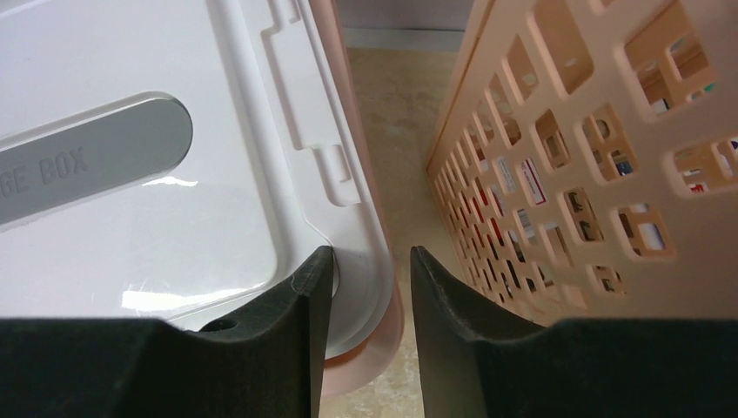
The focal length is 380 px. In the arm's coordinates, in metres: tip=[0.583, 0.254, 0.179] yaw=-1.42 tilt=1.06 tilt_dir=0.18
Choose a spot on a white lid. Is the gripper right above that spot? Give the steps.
White lid: pixel (172, 244)
Where the gripper would land: (372, 253)
Gap right in the image ≈ -0.087 m
Gap up in the image ≈ 0.004 m
Image right, in the arm's axes = (cos(yaw), sin(yaw)) = (cos(-1.42), sin(-1.42)) = (0.150, -0.989)
Image up, in the arm's axes = (-sin(yaw), cos(yaw)) = (0.989, 0.150)
Move = gap right × image right + gap up × image up = -0.087 × (0.150, -0.989) + 0.004 × (0.989, 0.150) = (-0.009, 0.087) m
Goal = tip + move = (0.583, 0.254) + (-0.009, 0.087) = (0.574, 0.341) m
Length of the move = √((-0.009)² + 0.087²) = 0.087 m
Lined up (within 0.02 m)? 0.087 ≥ 0.02, so no
